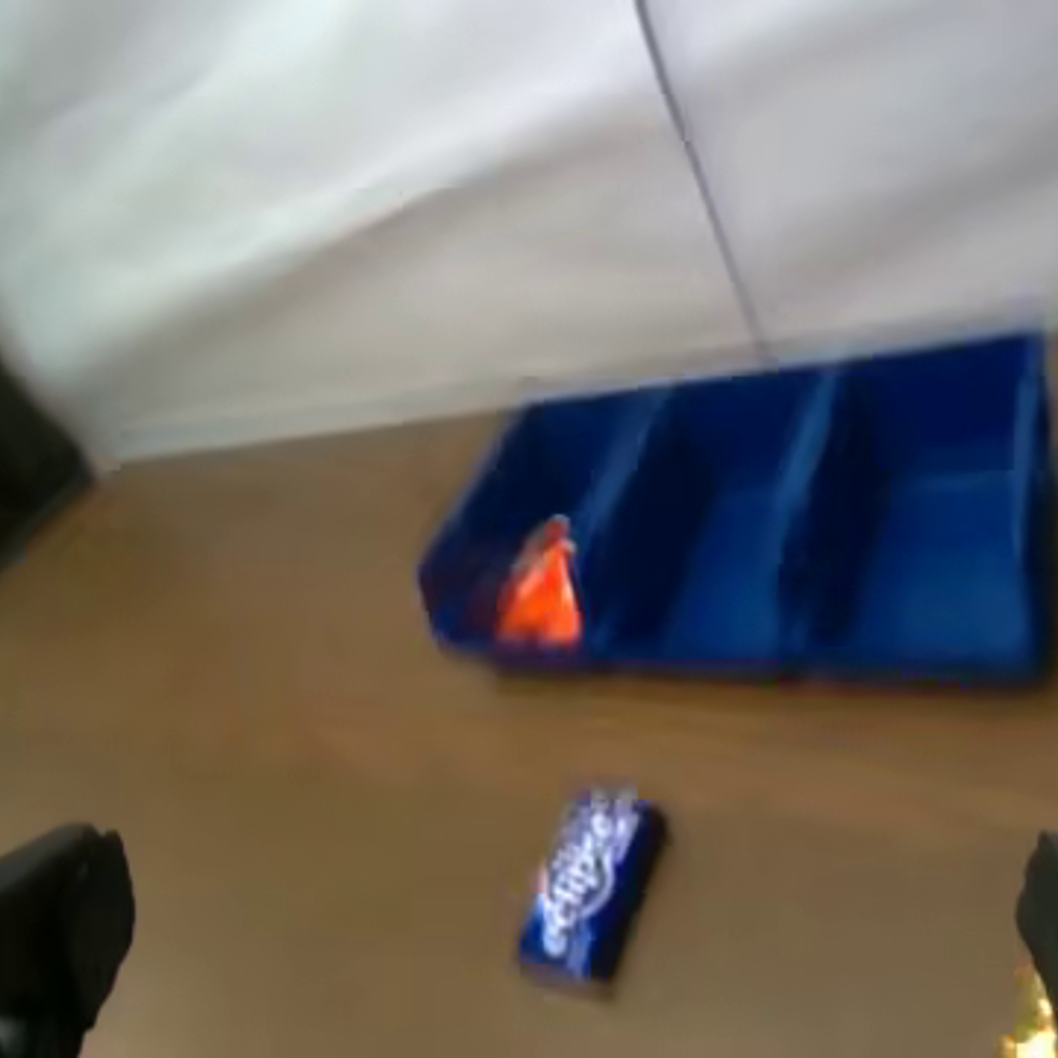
> What is the true length of the blue mint box at column 595, row 877, not its size in pixels?
[A] 0.080 m [B] 0.039 m
A
> I'm wondering whether the blue mint box at column 595, row 877 is less wide than 0.02 m.
[A] No [B] Yes
A
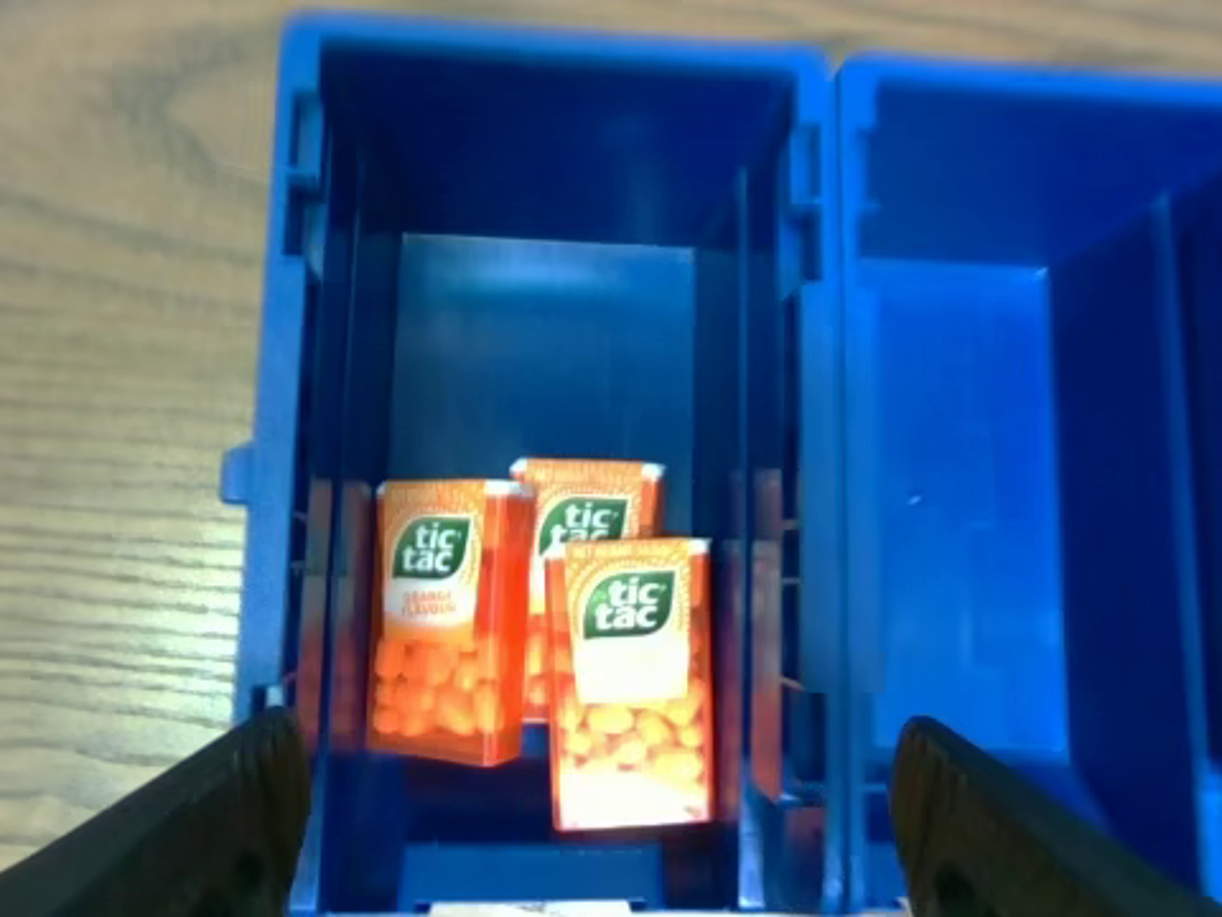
> What is the true length of the orange box at column 456, row 523, not its size in pixels?
[A] 0.104 m [B] 0.185 m [C] 0.058 m [D] 0.331 m
C
> I'm wondering whether the orange box at column 456, row 523 is less wide than 0.07 m.
[A] Yes [B] No
A
